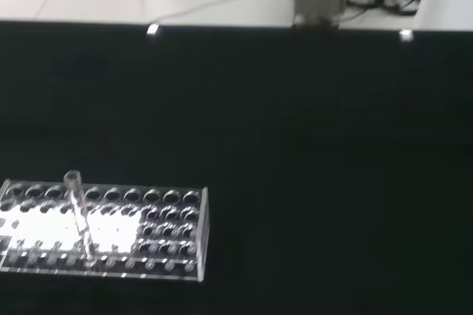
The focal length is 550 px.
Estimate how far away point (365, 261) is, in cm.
67.1
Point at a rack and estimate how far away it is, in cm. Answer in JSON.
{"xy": [99, 230], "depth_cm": 65.9}
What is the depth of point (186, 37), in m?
1.073
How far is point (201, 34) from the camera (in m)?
1.081
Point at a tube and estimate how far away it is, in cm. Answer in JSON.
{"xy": [76, 205], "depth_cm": 60.1}
